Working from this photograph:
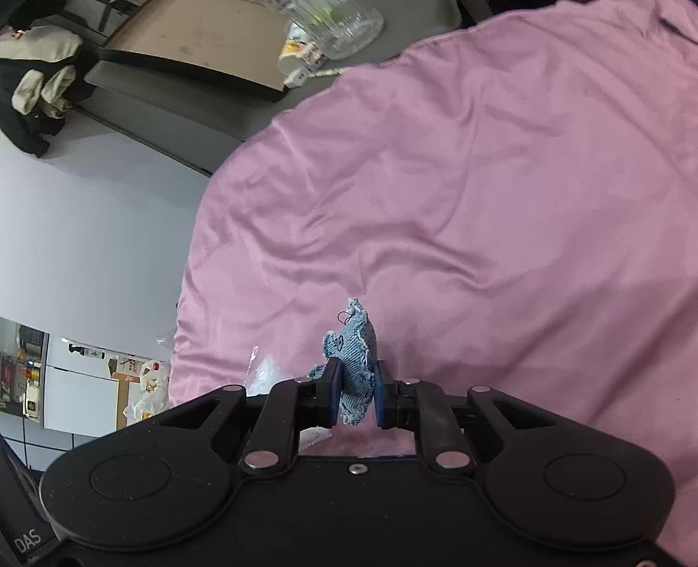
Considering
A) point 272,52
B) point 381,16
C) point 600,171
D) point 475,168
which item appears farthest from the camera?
point 272,52

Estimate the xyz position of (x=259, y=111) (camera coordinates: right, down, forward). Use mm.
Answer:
(-192, -344, 548)

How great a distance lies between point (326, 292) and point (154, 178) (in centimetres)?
141.0

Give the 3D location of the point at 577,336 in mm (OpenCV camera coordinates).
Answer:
(110, 24, 136)

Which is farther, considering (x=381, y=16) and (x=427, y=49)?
(x=381, y=16)

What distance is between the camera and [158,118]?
39.99 inches

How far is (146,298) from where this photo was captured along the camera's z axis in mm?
1191

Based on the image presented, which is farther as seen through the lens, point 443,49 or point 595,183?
point 443,49

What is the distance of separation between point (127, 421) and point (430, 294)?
2.69 m

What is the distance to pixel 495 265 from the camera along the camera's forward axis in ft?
0.59

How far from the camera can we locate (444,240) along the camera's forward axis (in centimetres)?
20.5

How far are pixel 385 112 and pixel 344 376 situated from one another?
0.803ft

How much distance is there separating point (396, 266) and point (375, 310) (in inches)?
1.32

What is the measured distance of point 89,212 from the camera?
976 millimetres

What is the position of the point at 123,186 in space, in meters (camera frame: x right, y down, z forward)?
(-1.023, -0.444, 1.097)

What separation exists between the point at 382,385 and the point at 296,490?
0.06 metres

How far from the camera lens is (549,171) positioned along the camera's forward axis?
0.16 meters

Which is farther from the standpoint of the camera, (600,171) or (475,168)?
(475,168)

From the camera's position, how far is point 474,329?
176 mm

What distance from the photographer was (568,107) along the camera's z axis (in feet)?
0.51

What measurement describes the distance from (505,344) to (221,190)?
452mm

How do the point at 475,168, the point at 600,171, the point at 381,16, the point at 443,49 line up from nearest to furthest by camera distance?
the point at 600,171 → the point at 475,168 → the point at 443,49 → the point at 381,16

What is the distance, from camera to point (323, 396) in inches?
3.83
